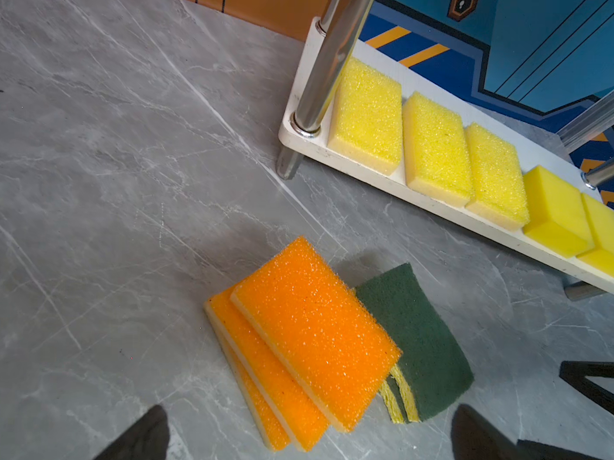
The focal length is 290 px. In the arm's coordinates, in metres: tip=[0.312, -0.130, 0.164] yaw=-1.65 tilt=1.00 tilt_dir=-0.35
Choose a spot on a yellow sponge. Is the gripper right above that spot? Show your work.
Yellow sponge: at (367, 127)
Where the gripper would land: (231, 422)
Error right in the image ~ 0.085 m
Error up in the image ~ 0.229 m
Image right, in the arm's axes = (cos(yaw), sin(yaw)) = (cos(-1.65), sin(-1.65)) = (-0.079, -0.997)
Image up, in the arm's axes = (-sin(yaw), cos(yaw)) = (0.997, -0.079)
Move = error right * image right + error up * image up = 0.085 * (-0.079, -0.997) + 0.229 * (0.997, -0.079) = (0.222, -0.103) m
Goal = tip + move = (0.312, -0.130) + (0.222, -0.103) = (0.534, -0.233) m
Length of the move = sqrt(0.222**2 + (-0.103)**2) = 0.245 m
Lined up (within 0.02 m)? 0.245 >= 0.02, so no
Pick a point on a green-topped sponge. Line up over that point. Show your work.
Green-topped sponge: at (431, 376)
Where the gripper would land: (231, 422)
Error right in the image ~ 0.146 m
Error up in the image ~ 0.030 m
Image right, in the arm's axes = (cos(yaw), sin(yaw)) = (cos(-1.65), sin(-1.65)) = (-0.079, -0.997)
Image up, in the arm's axes = (-sin(yaw), cos(yaw)) = (0.997, -0.079)
Move = error right * image right + error up * image up = 0.146 * (-0.079, -0.997) + 0.030 * (0.997, -0.079) = (0.018, -0.148) m
Goal = tip + move = (0.312, -0.130) + (0.018, -0.148) = (0.330, -0.278) m
Length of the move = sqrt(0.018**2 + (-0.148)**2) = 0.149 m
Lined up before moving (within 0.02 m)? 0.149 >= 0.02, so no
